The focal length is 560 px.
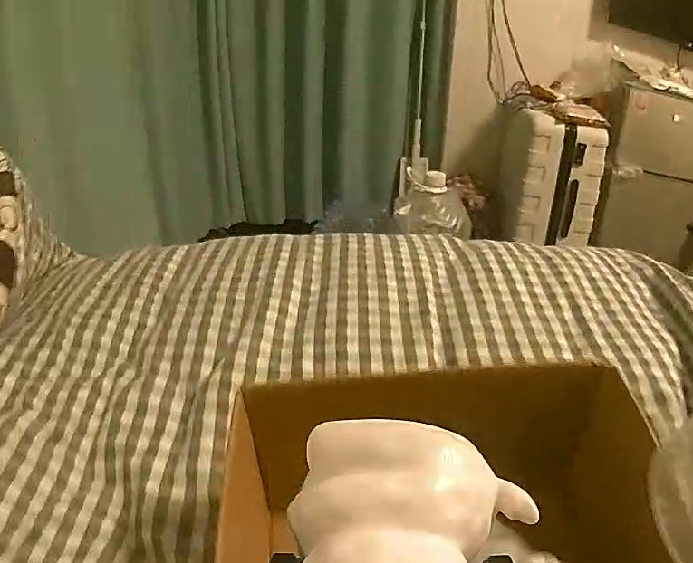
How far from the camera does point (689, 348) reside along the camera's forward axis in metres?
0.44

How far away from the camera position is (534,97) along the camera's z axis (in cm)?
190.2

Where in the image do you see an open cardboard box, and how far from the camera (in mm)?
(592, 426), 313 mm

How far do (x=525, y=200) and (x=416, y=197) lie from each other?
1.356 ft

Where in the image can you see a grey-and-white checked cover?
[94, 444]

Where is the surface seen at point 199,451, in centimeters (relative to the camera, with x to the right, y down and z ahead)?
(-10.8, 11.8, 38.0)

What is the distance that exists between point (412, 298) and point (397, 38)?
1.81 metres

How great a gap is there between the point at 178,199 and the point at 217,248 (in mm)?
1332

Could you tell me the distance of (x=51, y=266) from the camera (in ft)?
2.19

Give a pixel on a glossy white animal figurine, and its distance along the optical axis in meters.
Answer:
(393, 526), 0.100 meters

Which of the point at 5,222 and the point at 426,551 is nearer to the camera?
the point at 426,551

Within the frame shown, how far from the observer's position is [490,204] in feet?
6.82

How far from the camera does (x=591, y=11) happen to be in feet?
6.05

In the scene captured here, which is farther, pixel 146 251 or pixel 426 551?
pixel 146 251

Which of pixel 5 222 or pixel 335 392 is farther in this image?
pixel 5 222

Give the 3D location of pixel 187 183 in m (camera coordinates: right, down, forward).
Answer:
(-0.575, -0.379, 1.968)

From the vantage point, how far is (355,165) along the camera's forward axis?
2.26 metres

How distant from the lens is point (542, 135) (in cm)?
168.3

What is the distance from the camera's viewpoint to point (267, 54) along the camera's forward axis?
6.747 ft

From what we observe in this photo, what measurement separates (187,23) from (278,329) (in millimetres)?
1803
